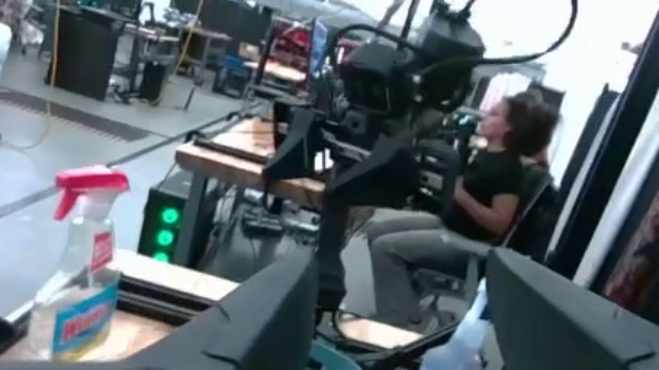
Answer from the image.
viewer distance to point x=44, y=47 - 5.30 metres
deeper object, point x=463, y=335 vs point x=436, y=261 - Point x=436, y=261
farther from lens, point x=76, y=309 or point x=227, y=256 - Point x=227, y=256
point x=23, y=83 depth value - 5.17 metres
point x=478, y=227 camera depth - 2.27 metres
